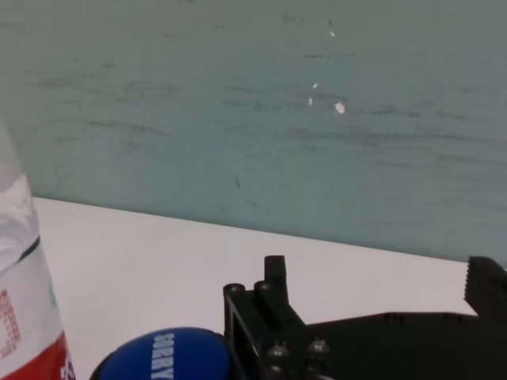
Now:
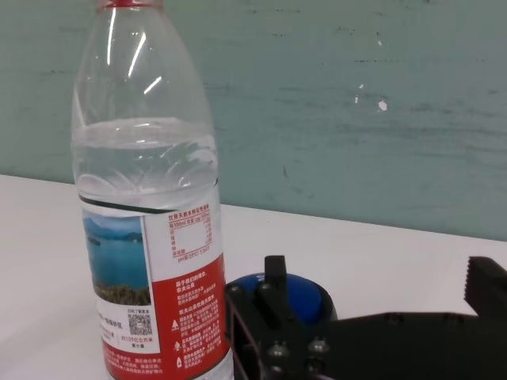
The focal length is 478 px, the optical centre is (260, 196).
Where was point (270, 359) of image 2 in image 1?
on the gripper
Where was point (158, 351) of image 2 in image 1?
out of view
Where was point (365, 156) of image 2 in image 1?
[323, 165]
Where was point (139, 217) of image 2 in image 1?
out of view
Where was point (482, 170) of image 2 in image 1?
[455, 183]
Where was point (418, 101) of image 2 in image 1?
[379, 103]
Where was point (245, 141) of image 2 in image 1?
[193, 148]
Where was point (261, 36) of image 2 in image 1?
[201, 28]
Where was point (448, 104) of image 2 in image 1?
[414, 105]
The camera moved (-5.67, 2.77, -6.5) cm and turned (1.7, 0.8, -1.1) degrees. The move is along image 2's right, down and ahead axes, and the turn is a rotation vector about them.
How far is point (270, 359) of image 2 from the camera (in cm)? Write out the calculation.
Same point in image 1: it moves with the camera, so can't triangulate
Depth ≈ 10.5 cm
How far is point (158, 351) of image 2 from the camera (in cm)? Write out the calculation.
Same point in image 1: out of view, so can't triangulate
Depth ≈ 21.6 cm
